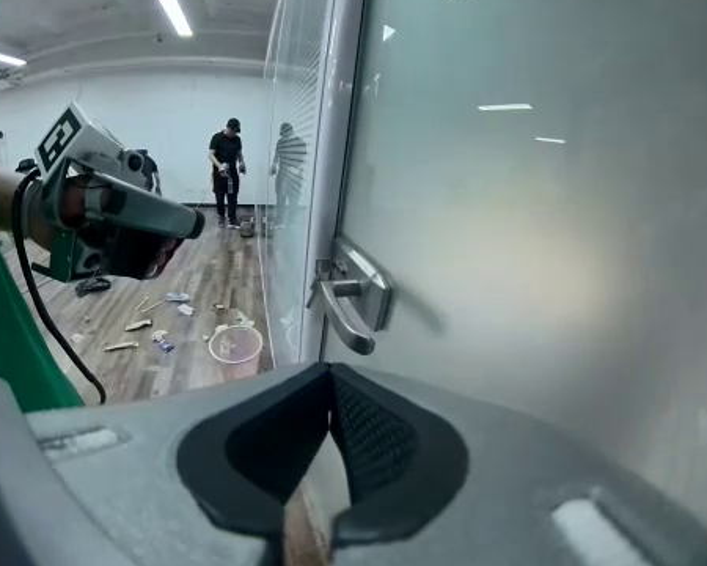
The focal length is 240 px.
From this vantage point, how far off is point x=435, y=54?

5.7 inches.

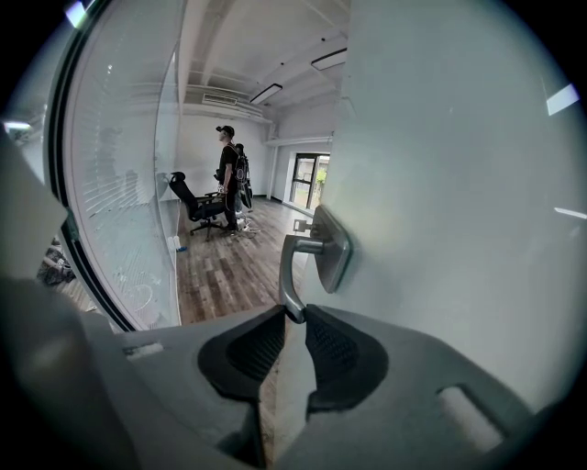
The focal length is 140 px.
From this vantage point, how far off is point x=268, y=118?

171.7 inches.

